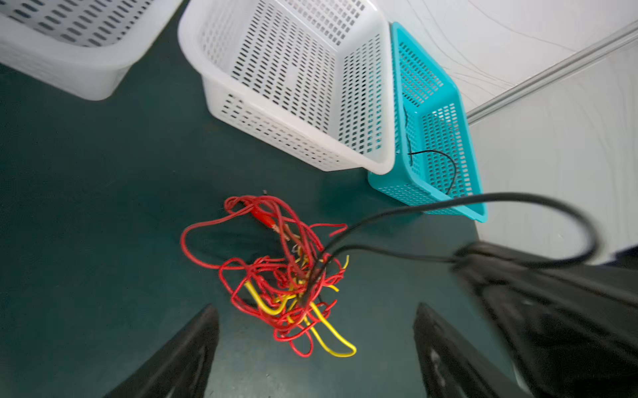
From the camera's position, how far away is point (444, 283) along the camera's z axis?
1.532 feet

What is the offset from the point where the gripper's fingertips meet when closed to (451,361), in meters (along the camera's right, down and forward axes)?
(0.044, 0.000, -0.023)

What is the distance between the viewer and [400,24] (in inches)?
17.99

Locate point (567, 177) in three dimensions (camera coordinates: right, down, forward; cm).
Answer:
(60.9, -3.2, 53.9)

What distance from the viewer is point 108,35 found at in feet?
0.765

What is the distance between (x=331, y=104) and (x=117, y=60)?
1.055 ft

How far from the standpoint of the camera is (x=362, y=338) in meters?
0.314

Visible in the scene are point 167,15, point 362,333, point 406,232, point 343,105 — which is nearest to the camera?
point 167,15

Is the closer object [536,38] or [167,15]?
[167,15]

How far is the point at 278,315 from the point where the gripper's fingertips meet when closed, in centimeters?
17.0

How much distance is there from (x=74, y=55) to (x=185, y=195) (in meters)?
0.132

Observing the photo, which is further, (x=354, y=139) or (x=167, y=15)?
(x=354, y=139)

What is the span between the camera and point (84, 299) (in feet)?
0.579

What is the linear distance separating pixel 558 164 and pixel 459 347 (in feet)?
2.463

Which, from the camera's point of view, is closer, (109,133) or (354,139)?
(109,133)

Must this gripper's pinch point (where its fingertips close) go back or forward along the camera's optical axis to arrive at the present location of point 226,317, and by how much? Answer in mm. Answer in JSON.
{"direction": "forward", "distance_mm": 134}

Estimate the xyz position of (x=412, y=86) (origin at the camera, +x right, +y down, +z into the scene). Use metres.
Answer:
(0.244, -0.250, 0.562)

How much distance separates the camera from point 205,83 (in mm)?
222

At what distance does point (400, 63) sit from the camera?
0.516 m

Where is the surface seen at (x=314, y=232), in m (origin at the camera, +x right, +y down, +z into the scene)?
(-0.002, 0.054, 0.318)

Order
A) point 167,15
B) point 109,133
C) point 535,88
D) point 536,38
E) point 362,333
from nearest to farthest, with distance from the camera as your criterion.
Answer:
point 167,15
point 109,133
point 362,333
point 536,38
point 535,88

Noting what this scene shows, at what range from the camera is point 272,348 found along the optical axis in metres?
0.244

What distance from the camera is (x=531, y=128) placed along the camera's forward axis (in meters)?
0.612

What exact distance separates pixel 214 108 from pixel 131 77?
0.288 feet

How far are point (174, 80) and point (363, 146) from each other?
0.258m

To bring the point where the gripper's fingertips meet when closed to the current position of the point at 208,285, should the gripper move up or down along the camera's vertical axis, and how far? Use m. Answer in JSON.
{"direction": "down", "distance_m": 0.038}

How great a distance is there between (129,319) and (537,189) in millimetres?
838
